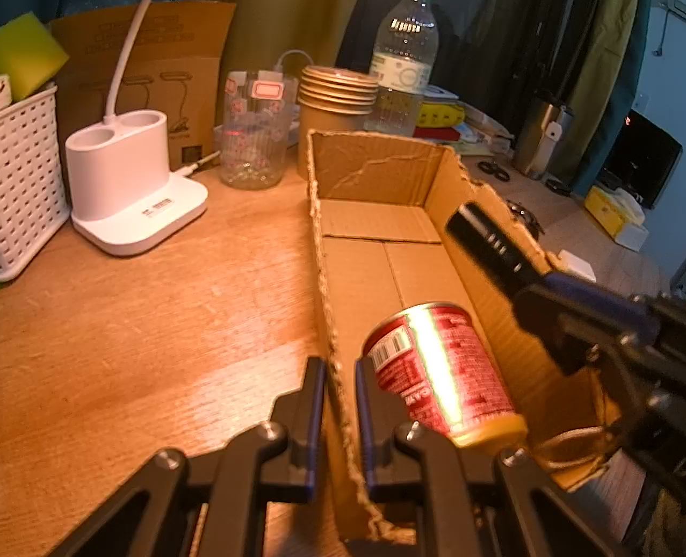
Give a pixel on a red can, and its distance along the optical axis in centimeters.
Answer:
(438, 369), 11.3 centimeters

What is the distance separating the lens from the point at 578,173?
915mm

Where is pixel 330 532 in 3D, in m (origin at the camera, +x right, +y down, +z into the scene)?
(-0.005, 0.107, 0.110)

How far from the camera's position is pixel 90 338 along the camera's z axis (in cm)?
14.4

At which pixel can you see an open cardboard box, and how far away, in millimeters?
(376, 262), 238 millimeters

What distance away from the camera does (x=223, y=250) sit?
22.1 centimetres

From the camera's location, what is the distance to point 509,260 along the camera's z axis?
0.123m

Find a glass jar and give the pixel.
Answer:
[254, 138]

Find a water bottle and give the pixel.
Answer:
[402, 63]

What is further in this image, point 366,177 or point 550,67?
point 550,67

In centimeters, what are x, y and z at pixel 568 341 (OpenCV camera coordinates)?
(7.8, 2.1, 9.3)

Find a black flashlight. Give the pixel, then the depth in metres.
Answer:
[489, 251], 0.129 metres

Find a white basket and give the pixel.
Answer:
[0, 175]

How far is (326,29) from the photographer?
0.361 m

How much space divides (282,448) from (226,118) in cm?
26.8

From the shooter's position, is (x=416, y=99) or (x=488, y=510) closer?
(x=488, y=510)

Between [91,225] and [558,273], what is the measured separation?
0.290m

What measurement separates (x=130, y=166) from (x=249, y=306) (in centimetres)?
14.3

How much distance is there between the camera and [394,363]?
122 millimetres

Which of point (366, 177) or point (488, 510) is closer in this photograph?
point (488, 510)

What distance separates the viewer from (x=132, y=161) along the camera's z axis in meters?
0.198

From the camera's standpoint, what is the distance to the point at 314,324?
0.626 ft

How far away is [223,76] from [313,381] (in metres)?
0.409
